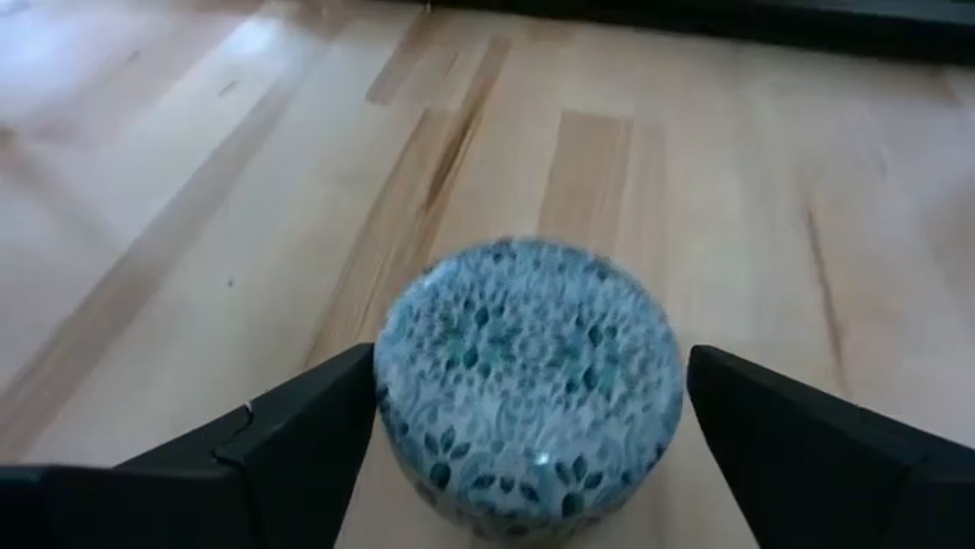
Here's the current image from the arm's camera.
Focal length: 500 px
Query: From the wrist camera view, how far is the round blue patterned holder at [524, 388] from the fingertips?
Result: 2.0 cm
